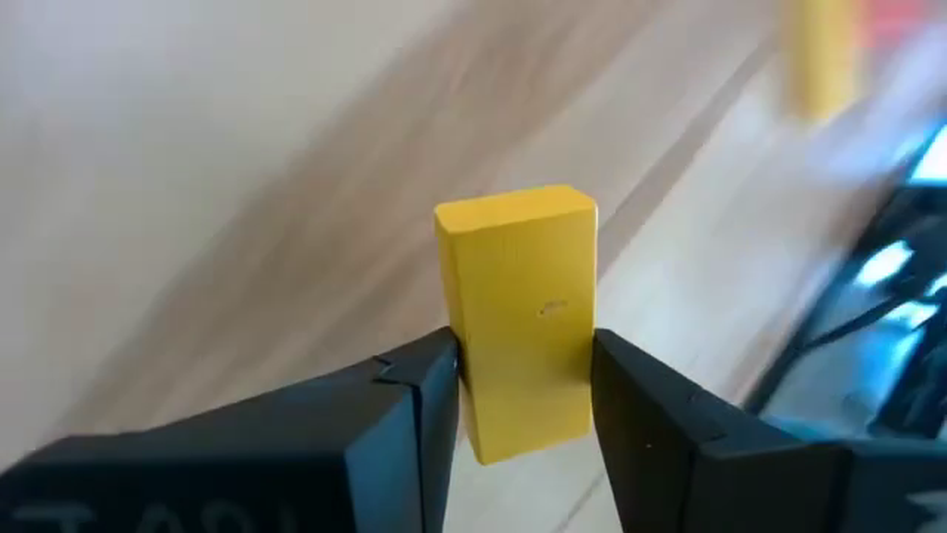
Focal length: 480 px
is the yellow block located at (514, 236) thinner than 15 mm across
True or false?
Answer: false
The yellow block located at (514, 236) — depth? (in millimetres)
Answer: It's about 85 mm away.
